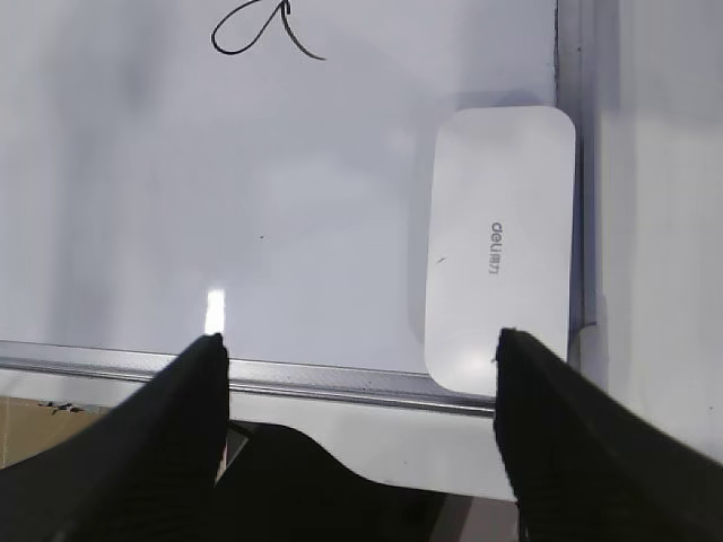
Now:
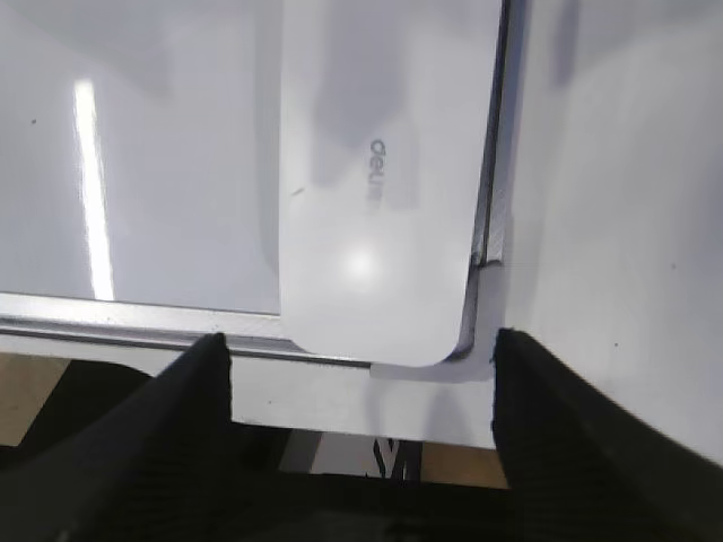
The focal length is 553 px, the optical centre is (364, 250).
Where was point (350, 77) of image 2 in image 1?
[477, 185]
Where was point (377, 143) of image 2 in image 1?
[496, 225]
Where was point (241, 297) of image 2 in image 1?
[389, 360]
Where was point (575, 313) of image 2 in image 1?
[668, 378]
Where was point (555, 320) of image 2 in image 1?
[651, 384]
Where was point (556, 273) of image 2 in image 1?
[646, 343]
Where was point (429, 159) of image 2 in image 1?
[533, 234]
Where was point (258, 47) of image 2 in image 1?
[412, 182]
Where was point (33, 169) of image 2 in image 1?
[254, 267]
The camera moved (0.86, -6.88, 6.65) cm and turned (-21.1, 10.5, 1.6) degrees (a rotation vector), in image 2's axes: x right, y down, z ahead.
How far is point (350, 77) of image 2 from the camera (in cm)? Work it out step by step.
Match in image 1: (477, 185)
Lens distortion: small
With the camera's turn undone = (477, 185) rotated by (21.1, -10.5, -1.6) degrees = (375, -40)
Parallax in y = -40 − 77 = -117 px
Pixels from centre = -40 − 250 = -290 px
Depth = (focal length × move down − pixels from centre × move ahead) ÷ parallax = (553 × (-6.88) − (-290) × 6.65) ÷ (-117) = (-3804.64 − (-1928.5)) ÷ (-117) = -1876.14 ÷ (-117) = 16.0 cm
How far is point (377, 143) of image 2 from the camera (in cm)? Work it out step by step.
Match in image 1: (496, 225)
Lens distortion: small
With the camera's turn undone = (496, 225) rotated by (21.1, -10.5, -1.6) degrees = (394, 8)
Parallax in y = 8 − 143 = -135 px
Pixels from centre = 8 − 250 = -242 px
Depth = (focal length × move down − pixels from centre × move ahead) ÷ parallax = (553 × (-6.88) − (-242) × 6.65) ÷ (-135) = (-3804.64 − (-1609.3)) ÷ (-135) = -2195.34 ÷ (-135) = 16.3 cm
